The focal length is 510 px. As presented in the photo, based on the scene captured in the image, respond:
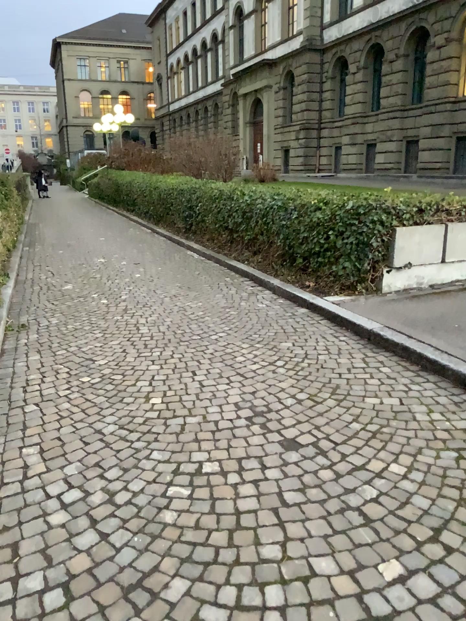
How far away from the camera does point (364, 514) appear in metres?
2.21

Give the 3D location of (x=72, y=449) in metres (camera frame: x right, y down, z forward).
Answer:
(-0.87, 0.79, 2.79)

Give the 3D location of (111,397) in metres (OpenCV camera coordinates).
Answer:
(-0.80, 0.62, 3.39)

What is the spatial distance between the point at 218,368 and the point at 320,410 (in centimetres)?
94

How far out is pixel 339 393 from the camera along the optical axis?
3.41 meters

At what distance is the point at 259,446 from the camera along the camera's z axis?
2.78 m

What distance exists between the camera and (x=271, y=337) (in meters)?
4.53

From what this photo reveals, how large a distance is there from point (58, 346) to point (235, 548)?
2863mm

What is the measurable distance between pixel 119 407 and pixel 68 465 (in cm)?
66

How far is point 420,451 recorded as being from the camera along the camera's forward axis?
268cm

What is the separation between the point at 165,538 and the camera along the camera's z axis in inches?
82.6

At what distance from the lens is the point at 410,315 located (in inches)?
182

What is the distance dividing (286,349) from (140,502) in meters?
2.16

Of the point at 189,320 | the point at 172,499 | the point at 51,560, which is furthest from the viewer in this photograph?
the point at 189,320

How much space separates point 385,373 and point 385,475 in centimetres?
131

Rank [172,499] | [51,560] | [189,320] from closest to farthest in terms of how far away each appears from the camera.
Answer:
[51,560] → [172,499] → [189,320]

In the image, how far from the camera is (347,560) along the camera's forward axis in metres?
1.96

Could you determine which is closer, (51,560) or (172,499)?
(51,560)

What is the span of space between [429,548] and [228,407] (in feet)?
4.90

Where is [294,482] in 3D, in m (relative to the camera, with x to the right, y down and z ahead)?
(0.29, 0.85, 2.45)

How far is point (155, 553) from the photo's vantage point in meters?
2.02
